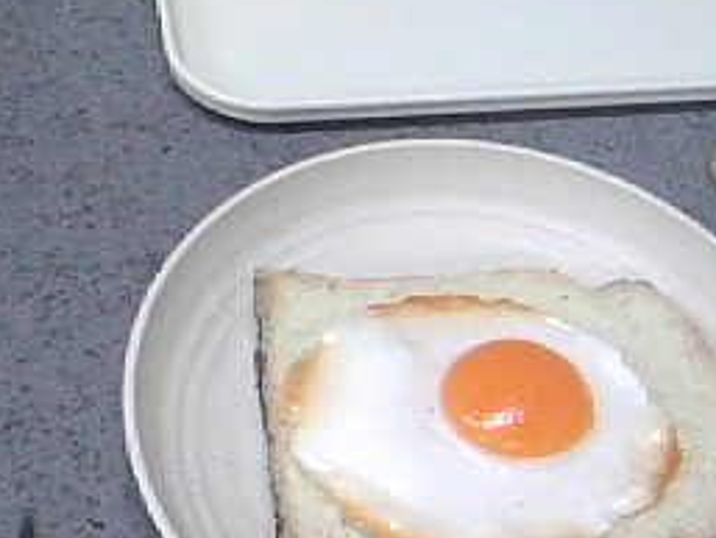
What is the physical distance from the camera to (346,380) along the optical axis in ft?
1.211

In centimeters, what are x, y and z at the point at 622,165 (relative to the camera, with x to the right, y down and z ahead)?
(9.3, -3.6, 48.0)

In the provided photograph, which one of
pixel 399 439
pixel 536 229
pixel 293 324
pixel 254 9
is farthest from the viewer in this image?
pixel 254 9

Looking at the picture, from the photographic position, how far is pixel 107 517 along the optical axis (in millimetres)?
364

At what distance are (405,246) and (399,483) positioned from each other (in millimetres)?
101

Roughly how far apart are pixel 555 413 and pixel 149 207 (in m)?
0.152

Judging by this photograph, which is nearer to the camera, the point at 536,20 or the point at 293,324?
the point at 293,324

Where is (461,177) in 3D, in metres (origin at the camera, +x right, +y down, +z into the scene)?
(0.033, -0.030, 0.439)

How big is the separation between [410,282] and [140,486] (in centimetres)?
10.9

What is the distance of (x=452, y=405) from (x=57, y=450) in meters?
0.109

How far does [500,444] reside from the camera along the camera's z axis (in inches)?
14.29

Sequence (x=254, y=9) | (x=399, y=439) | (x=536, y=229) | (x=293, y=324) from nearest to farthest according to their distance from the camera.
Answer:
(x=399, y=439) < (x=293, y=324) < (x=536, y=229) < (x=254, y=9)

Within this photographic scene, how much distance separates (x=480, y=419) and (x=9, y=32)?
0.231 metres

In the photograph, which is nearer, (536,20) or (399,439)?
(399,439)

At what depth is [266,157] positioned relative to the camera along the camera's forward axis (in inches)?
18.16

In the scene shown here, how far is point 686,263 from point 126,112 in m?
0.193

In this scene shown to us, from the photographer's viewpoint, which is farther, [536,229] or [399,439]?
[536,229]

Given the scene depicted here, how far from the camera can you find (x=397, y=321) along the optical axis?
0.387 meters

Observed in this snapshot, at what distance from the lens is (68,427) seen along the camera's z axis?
38.1 cm

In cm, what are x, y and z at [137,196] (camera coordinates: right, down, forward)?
(-7.1, -2.3, 44.2)

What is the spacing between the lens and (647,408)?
0.380 meters

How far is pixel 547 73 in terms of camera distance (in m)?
0.503

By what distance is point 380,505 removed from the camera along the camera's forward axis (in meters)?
0.348
